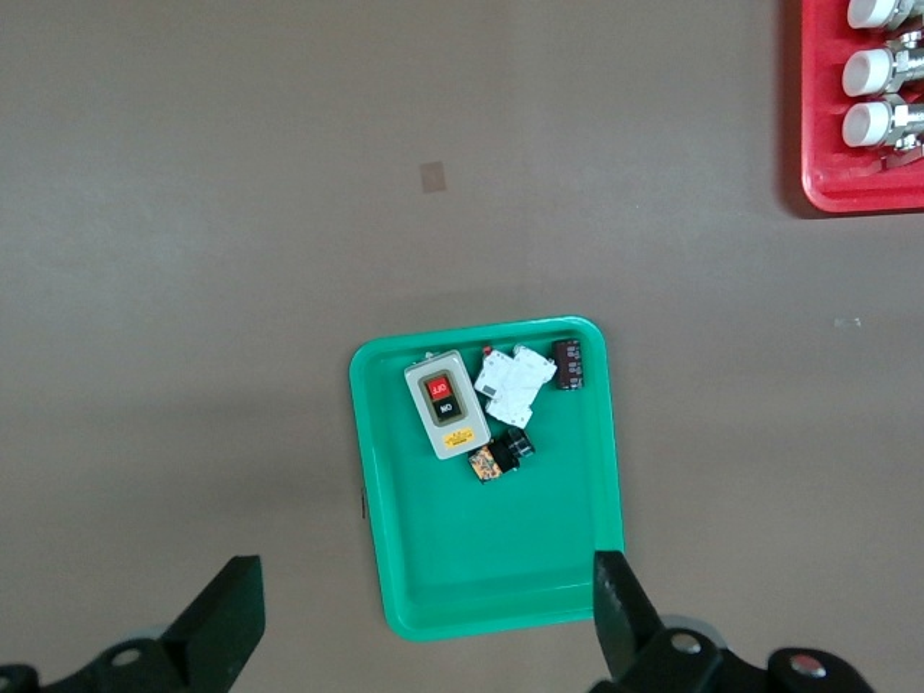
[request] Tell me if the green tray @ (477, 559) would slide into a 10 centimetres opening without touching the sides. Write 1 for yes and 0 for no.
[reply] 0
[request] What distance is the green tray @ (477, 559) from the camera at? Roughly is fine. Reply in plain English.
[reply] From the lens, the green tray @ (477, 559) is about 62 centimetres away.
